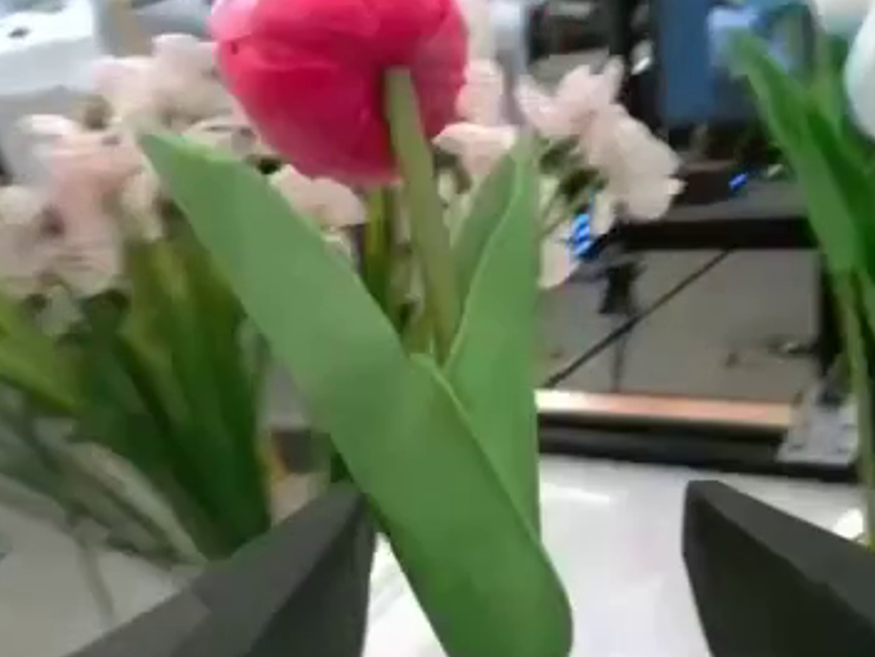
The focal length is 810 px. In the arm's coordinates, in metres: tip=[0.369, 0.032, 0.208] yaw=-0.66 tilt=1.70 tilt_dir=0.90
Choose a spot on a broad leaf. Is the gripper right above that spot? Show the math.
Broad leaf: at (490, 367)
Where the gripper would land: (530, 531)
Offset right in the image ≈ -0.003 m
Offset up in the image ≈ 0.000 m
Image right, in the arm's axes = (cos(yaw), sin(yaw)) = (cos(-0.66), sin(-0.66)) = (0.790, -0.613)
Image up, in the arm's axes = (-sin(yaw), cos(yaw)) = (0.613, 0.790)
Move = offset right × image right + offset up × image up = -0.003 × (0.790, -0.613) + 0.000 × (0.613, 0.790) = (-0.002, 0.002) m
Target = tip + move = (0.369, 0.032) + (-0.002, 0.002) = (0.367, 0.034) m
Distance to move = √((-0.002)² + 0.002²) = 0.003 m
Lined up (within 0.02 m)? 0.003 < 0.02, so yes
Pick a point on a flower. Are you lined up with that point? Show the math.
Flower: at (336, 11)
Where the gripper would land: (530, 531)
Offset right in the image ≈ -0.020 m
Offset up in the image ≈ 0.014 m
Image right, in the arm's axes = (cos(yaw), sin(yaw)) = (cos(-0.66), sin(-0.66)) = (0.790, -0.613)
Image up, in the arm's axes = (-sin(yaw), cos(yaw)) = (0.613, 0.790)
Move = offset right × image right + offset up × image up = -0.020 × (0.790, -0.613) + 0.014 × (0.613, 0.790) = (-0.007, 0.023) m
Target = tip + move = (0.369, 0.032) + (-0.007, 0.023) = (0.362, 0.055) m
Distance to move = √((-0.007)² + 0.023²) = 0.024 m
Lined up (within 0.02 m)? 0.024 ≥ 0.02, so no
